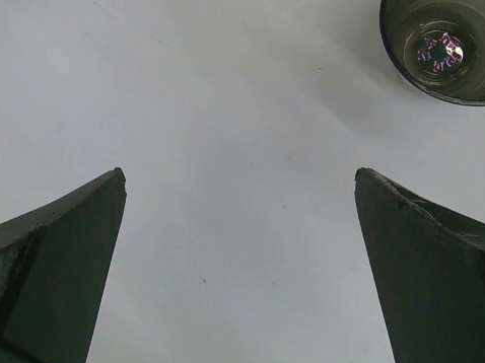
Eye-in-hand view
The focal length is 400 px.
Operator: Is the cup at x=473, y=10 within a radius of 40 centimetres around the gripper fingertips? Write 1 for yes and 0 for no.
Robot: 1
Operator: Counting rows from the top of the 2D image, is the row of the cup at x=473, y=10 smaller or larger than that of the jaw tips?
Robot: smaller
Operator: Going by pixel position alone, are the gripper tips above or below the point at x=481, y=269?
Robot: above
